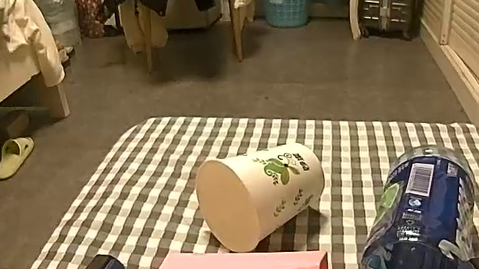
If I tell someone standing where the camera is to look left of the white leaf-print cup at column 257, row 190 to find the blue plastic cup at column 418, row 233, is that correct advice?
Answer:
No
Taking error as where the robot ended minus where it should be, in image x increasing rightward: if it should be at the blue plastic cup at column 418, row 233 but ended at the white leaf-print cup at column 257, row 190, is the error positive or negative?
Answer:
Negative
